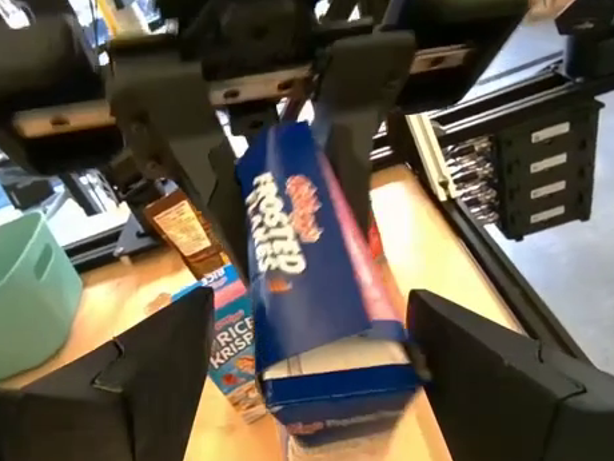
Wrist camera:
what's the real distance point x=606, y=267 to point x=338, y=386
Close to 154.7 cm.
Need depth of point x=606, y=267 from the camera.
Maybe 135.7 cm.
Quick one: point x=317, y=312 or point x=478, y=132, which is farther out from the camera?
Point x=478, y=132 sits farther back.
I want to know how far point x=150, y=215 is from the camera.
Roughly 46.0 cm.
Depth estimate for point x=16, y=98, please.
The depth is 12.2 cm.
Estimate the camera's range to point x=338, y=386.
Around 8.7 cm.
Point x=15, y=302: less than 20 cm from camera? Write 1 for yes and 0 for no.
0
